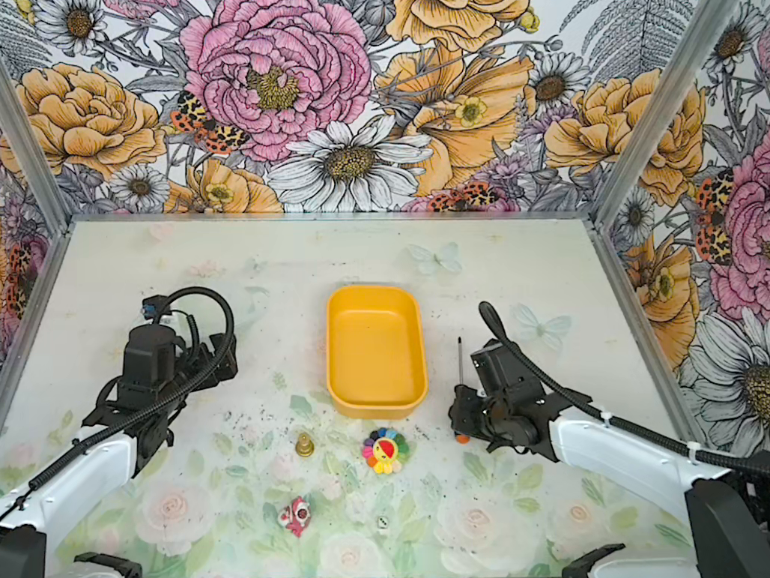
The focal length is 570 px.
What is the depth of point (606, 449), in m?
0.57
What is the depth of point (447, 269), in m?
1.16
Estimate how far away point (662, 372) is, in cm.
105.1
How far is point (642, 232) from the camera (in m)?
1.15
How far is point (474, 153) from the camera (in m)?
1.15
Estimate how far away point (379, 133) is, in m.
1.11
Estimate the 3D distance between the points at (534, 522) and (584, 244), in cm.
62.4
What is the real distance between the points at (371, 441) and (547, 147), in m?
0.69
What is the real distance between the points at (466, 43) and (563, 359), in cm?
58.4
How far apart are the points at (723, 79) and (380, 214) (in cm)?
65.5
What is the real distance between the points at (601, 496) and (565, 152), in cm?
65.7
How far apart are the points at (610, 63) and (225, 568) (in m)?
1.04
